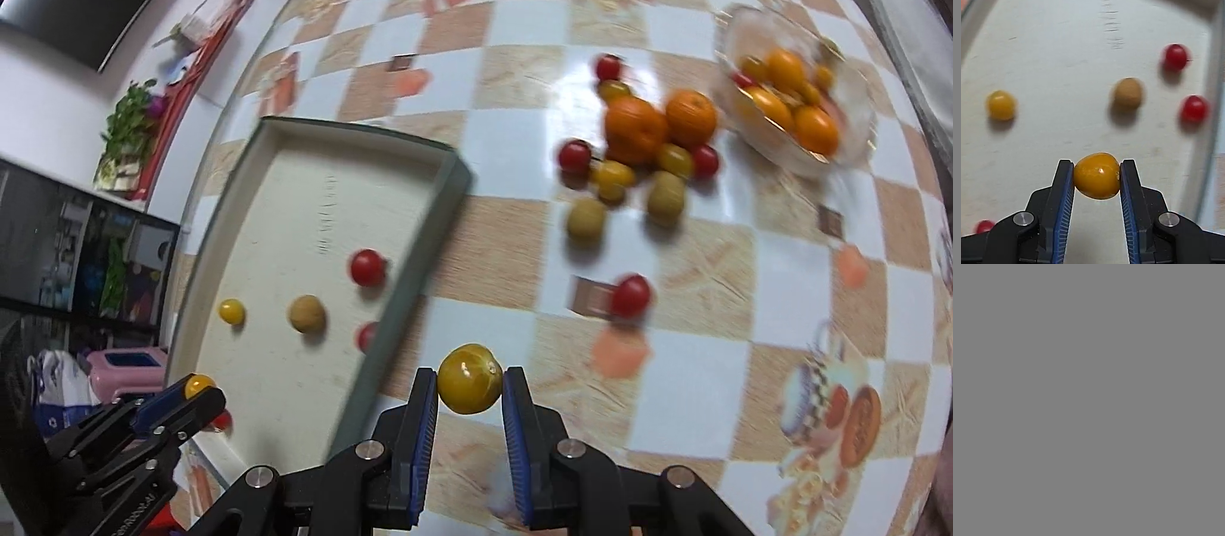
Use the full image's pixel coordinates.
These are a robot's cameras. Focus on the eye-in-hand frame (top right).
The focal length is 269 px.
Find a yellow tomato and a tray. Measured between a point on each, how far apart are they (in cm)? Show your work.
Yellow tomato: pixel (1097, 182), depth ≈ 11.0 cm
Tray: pixel (1219, 72), depth ≈ 19.8 cm
Gap across the image ≈ 11.2 cm
Depth gap = 19.8 - 11.0 = 8.8 cm
Distance = sqrt(gap across the image^2 + depth gap^2) = sqrt(11.2^2 + 8.8^2) = 14.2 cm
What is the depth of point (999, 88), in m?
0.201
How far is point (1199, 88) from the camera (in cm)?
22.2
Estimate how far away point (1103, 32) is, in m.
0.225
